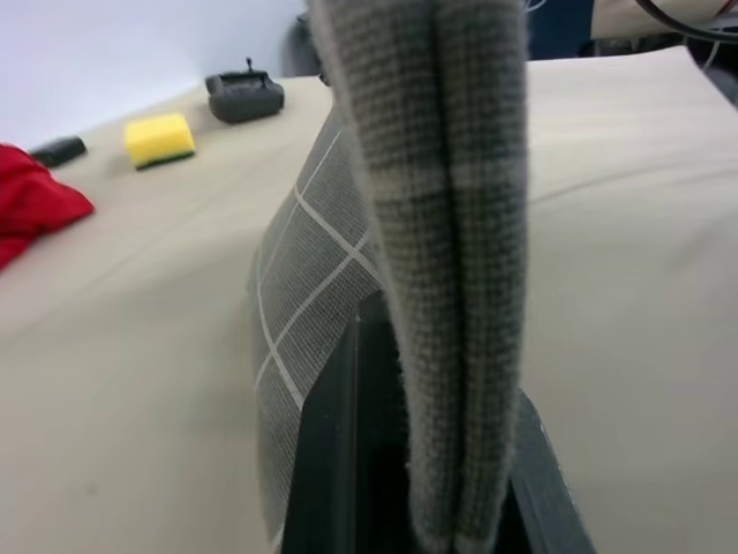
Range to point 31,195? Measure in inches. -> 14.0 inches.
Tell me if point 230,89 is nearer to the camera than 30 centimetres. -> No.
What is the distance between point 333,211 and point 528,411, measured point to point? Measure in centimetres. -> 7.3 centimetres.
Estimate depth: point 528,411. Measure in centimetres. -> 6.8 centimetres.
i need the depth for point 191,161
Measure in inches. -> 18.2 inches.
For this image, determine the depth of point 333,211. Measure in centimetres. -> 12.1 centimetres.
